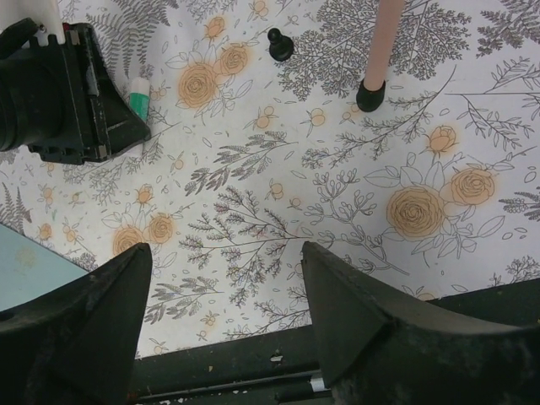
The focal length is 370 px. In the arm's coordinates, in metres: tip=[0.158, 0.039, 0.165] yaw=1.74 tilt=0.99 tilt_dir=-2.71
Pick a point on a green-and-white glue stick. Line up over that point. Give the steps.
Green-and-white glue stick: at (141, 83)
Spot straight below the gripper: (304, 240)
Error right in the picture ~ -0.156 m
Error up in the picture ~ 0.155 m
Picture right, in the arm's axes = (cos(yaw), sin(yaw)) = (cos(1.74), sin(1.74)) = (-0.168, 0.986)
Picture up, in the arm's axes = (-sin(yaw), cos(yaw)) = (-0.986, -0.168)
Move = error right * picture right + error up * picture up = -0.156 * (-0.168, 0.986) + 0.155 * (-0.986, -0.168) = (-0.127, -0.180) m
New position = tip + move = (0.158, 0.039) + (-0.127, -0.180) = (0.031, -0.141) m
Distance to move = sqrt((-0.127)**2 + (-0.180)**2) = 0.220 m
Lined up already (within 0.02 m)? 0.220 >= 0.02, so no
